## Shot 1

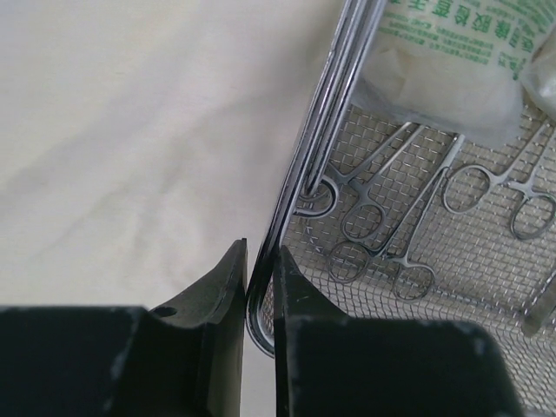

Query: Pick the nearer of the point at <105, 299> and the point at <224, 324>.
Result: The point at <224, 324> is in front.
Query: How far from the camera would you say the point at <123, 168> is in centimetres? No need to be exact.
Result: It's 19cm away.
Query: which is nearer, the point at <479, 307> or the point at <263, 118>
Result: The point at <263, 118> is nearer.
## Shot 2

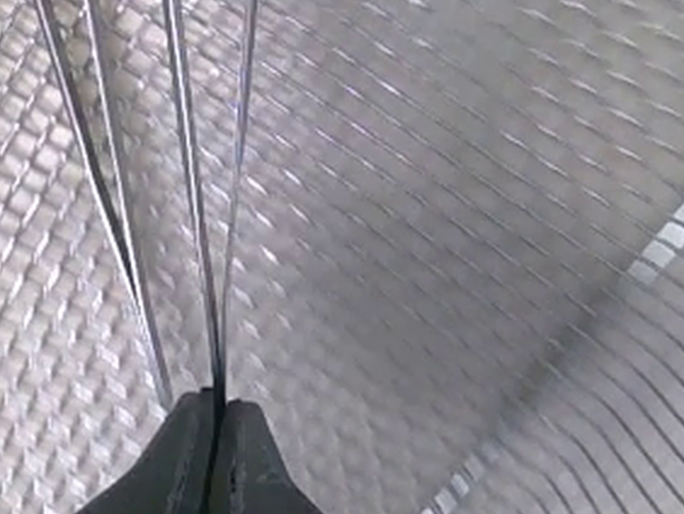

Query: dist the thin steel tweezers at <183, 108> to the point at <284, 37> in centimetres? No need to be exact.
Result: Looks like 2cm.
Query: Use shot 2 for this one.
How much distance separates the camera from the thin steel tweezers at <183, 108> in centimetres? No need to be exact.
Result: Around 18cm.
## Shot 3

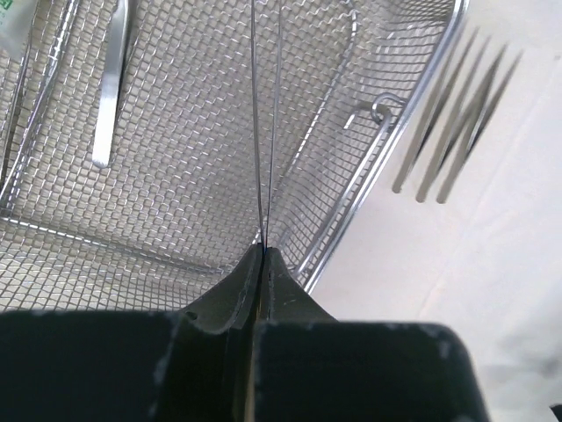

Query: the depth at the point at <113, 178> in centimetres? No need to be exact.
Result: 21cm from the camera.
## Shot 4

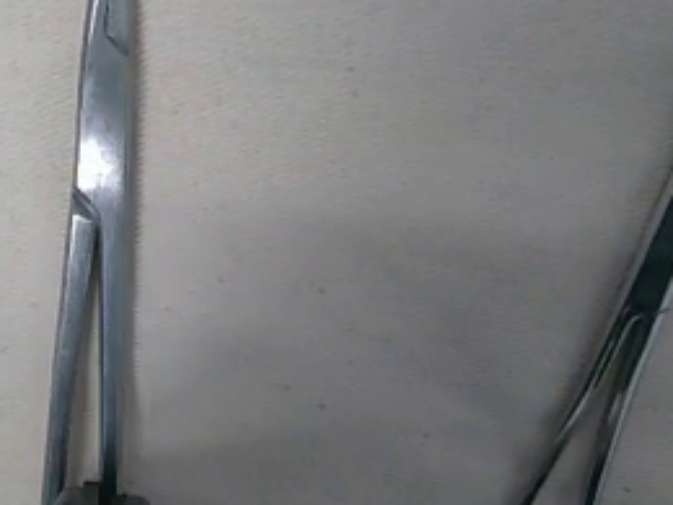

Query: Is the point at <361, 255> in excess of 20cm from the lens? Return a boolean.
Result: false
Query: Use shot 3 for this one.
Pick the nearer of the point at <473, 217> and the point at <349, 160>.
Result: The closer one is the point at <349, 160>.
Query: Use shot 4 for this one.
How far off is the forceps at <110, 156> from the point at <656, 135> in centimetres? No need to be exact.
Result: Estimated: 6cm.
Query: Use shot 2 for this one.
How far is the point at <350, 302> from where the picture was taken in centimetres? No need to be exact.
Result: About 19cm.
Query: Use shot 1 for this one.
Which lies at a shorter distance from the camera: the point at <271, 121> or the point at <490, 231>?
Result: The point at <271, 121> is nearer the lens.
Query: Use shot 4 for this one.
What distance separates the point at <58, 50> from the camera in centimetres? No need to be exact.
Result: About 12cm.
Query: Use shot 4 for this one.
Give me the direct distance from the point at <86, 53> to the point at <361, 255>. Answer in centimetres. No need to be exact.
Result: Best guess: 4cm.
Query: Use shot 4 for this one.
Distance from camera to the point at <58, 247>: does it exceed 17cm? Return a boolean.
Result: false
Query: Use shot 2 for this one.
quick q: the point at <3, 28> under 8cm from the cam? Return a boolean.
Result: false
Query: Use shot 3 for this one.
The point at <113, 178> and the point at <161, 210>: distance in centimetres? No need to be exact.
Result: About 4cm.
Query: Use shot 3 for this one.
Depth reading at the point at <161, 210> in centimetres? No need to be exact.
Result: 23cm from the camera.
